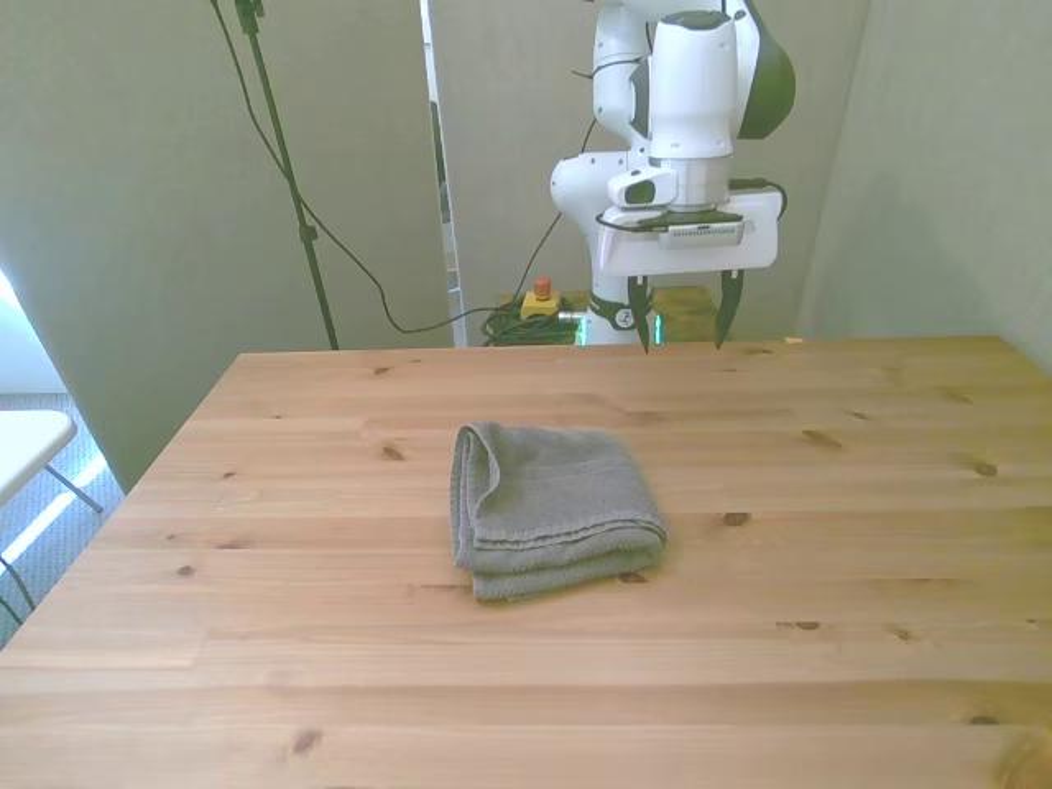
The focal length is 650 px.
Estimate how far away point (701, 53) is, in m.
0.608
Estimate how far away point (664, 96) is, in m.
0.636
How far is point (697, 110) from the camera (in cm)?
62.8
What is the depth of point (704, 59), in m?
0.610
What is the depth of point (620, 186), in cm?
68.4
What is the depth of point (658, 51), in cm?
63.2
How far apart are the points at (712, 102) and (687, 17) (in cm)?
8.1
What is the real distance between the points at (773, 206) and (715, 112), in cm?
12.5
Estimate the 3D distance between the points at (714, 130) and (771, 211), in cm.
11.4
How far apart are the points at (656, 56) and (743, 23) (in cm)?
18.7
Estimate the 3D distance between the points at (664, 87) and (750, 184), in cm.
14.3
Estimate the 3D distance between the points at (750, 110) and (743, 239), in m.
0.138
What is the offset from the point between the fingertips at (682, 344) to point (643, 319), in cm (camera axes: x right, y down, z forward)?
-5.2, -2.7, -2.6
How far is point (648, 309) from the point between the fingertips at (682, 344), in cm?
6.8
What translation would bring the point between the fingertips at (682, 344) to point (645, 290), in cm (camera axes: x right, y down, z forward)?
-5.3, -5.8, -4.2
